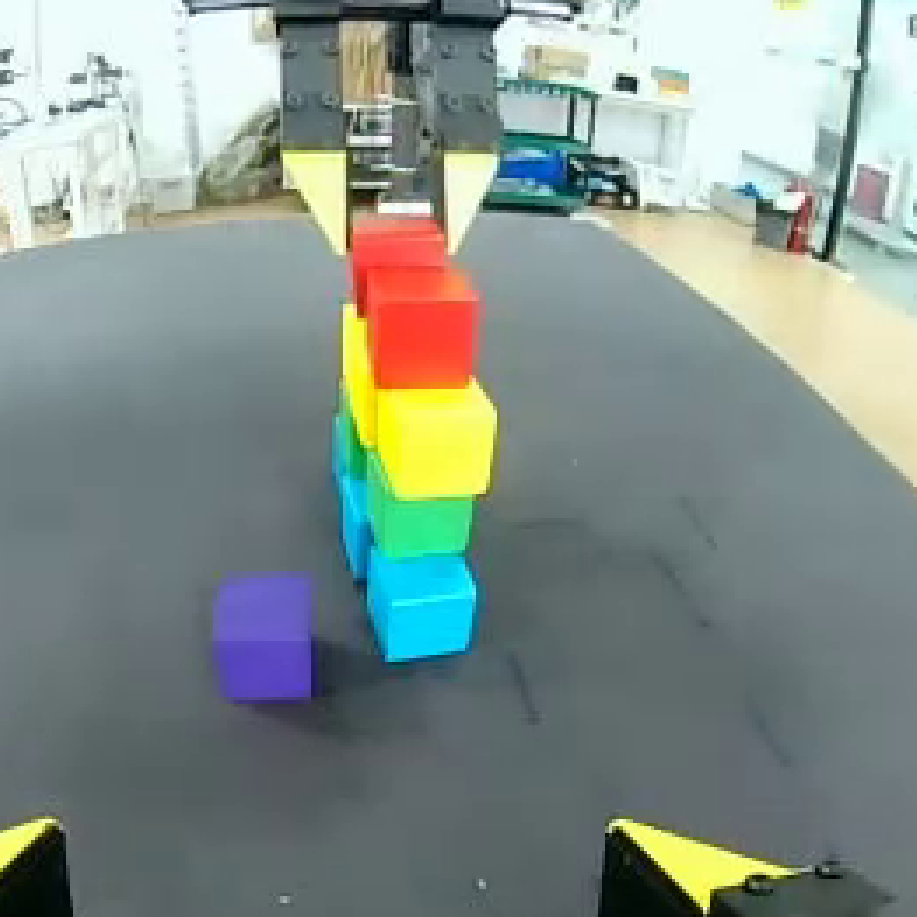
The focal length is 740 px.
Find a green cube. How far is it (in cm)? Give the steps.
Pixel: (404, 526)
Opposite edges: (372, 505), (474, 505)
Size in the image = 474 - 372 = 102 px
Physical size: about 3.3 cm
Depth = focal length * physical size / size in the image = 740 * 3.3 / 102 = 23.9 cm
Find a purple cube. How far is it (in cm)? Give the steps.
Pixel: (264, 614)
Opposite edges: (264, 575), (264, 701)
Size in the image = 701 - 575 = 126 px
Physical size: about 4.1 cm
Depth = focal length * physical size / size in the image = 740 * 4.1 / 126 = 24.1 cm
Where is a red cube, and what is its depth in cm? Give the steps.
Pixel: (421, 302)
Opposite edges: (372, 327), (477, 327)
Size in the image = 477 - 372 = 105 px
Physical size: about 3.1 cm
Depth = focal length * physical size / size in the image = 740 * 3.1 / 105 = 21.8 cm
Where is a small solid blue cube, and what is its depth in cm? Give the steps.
Pixel: (421, 596)
Opposite edges: (423, 558), (423, 656)
Size in the image = 656 - 558 = 98 px
Physical size: about 3.4 cm
Depth = focal length * physical size / size in the image = 740 * 3.4 / 98 = 25.7 cm
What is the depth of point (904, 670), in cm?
24.9
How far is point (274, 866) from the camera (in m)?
0.198
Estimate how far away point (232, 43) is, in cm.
312.5
